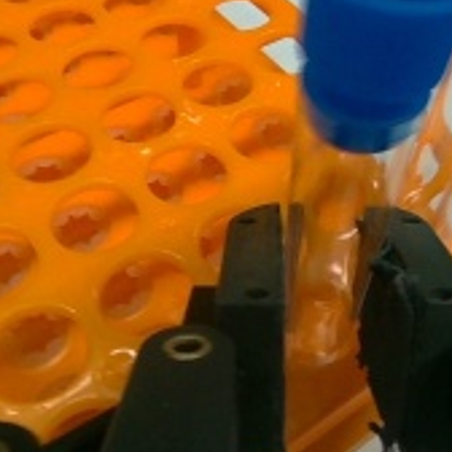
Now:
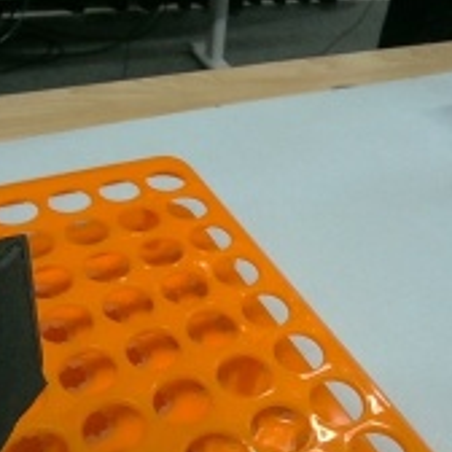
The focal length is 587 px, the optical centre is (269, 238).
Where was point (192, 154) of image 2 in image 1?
out of view
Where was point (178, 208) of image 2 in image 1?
out of view
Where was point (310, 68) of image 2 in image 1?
out of view
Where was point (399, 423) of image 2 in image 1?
hidden
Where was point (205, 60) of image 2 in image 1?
out of view
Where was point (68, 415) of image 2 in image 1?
out of view
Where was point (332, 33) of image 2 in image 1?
out of view
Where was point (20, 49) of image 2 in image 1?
out of view
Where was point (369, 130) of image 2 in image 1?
out of view
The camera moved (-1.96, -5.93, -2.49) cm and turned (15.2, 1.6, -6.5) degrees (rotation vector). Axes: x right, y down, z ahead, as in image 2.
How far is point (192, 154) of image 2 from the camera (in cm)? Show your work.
Match in image 1: out of view, so can't triangulate
Estimated depth ≈ 38.1 cm
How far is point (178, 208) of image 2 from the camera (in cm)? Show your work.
Match in image 1: out of view, so can't triangulate
Estimated depth ≈ 26.6 cm
